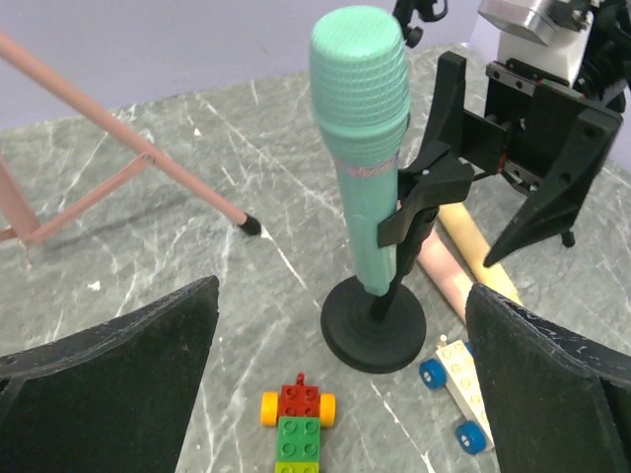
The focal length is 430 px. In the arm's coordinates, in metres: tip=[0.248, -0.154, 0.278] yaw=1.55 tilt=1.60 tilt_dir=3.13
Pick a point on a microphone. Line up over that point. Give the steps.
Microphone: at (358, 49)
Where the gripper would land: (293, 453)
Gap right in the picture ≈ -0.005 m (measured parallel to the ground, though from here the point appears right of the landing spot)
Gap up in the picture ≈ 0.077 m
Picture right, in the arm's axes = (cos(yaw), sin(yaw)) = (cos(1.55), sin(1.55)) = (0.021, 1.000)
Picture up, in the arm's axes = (-sin(yaw), cos(yaw)) = (-1.000, 0.021)
Move = gap right * picture right + gap up * picture up = -0.005 * (0.021, 1.000) + 0.077 * (-1.000, 0.021) = (-0.077, -0.003) m
New position = tip + move = (0.248, -0.154) + (-0.077, -0.003) = (0.171, -0.157) m
Distance to move = sqrt((-0.077)^2 + (-0.003)^2) = 0.077 m
Lined up to begin with (within 0.02 m)? 0.077 >= 0.02, so no
